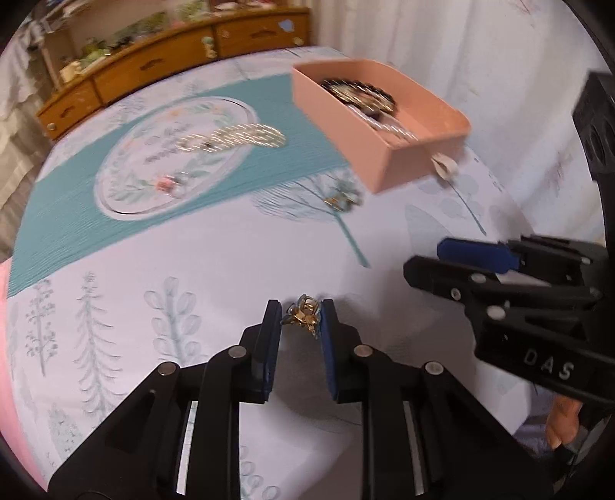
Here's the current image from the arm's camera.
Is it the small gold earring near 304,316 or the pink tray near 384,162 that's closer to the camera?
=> The small gold earring
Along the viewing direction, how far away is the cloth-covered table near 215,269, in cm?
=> 14.8 cm
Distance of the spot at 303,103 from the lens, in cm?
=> 22.5 cm
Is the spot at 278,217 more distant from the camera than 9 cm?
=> Yes
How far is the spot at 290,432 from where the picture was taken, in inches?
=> 4.0 in
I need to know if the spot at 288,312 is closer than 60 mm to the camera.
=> No
